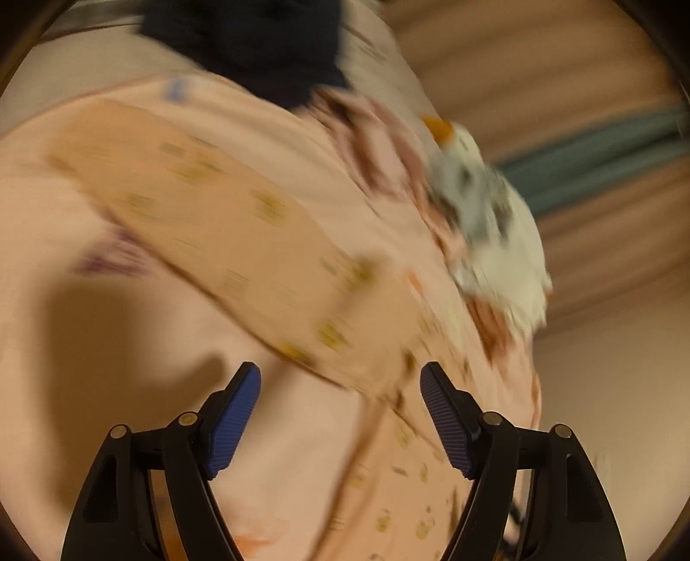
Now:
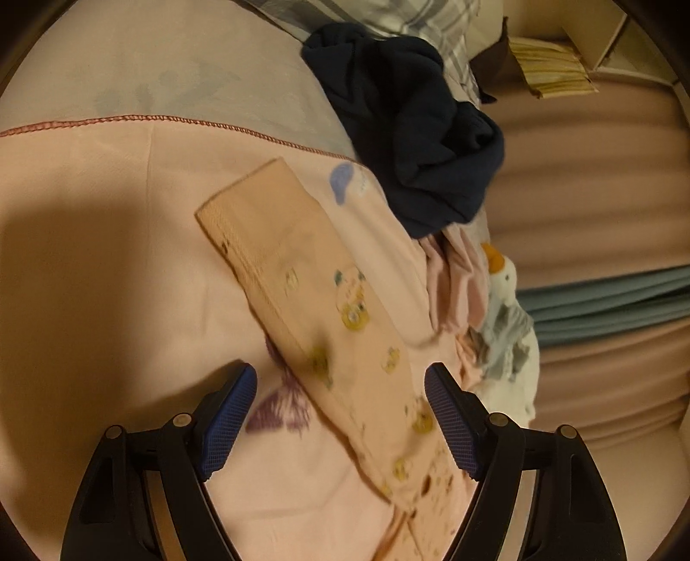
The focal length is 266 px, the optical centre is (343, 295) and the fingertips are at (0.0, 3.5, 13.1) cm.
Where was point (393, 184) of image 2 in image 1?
[239, 70]
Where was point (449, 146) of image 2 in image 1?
[273, 18]
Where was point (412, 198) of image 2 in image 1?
[267, 76]
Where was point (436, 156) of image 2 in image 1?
[265, 28]
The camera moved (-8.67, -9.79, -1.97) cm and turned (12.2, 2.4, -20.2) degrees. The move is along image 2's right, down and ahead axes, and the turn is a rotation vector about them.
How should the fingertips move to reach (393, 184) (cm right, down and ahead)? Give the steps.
Same point in image 1: (239, 70)
Lens distortion: too large to triangulate
Estimated depth: about 25.1 cm
Right of the camera: about 5.1 cm
Down from the camera: about -11.4 cm
From the fingertips = (right, down, depth) - fingertips = (5.1, -11.4, 25.1) - (0.0, 3.5, 13.1) = (5.1, -14.9, 12.0) cm
Between the fingers? no
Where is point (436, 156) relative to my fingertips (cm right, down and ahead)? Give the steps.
Same point in image 1: (265, 28)
Lens distortion: too large to triangulate
Estimated depth: about 21.3 cm
Right of the camera: about 8.6 cm
Down from the camera: about -13.0 cm
From the fingertips = (right, down, depth) - fingertips = (8.6, -13.0, 21.3) - (0.0, 3.5, 13.1) = (8.6, -16.5, 8.2) cm
Between the fingers? no
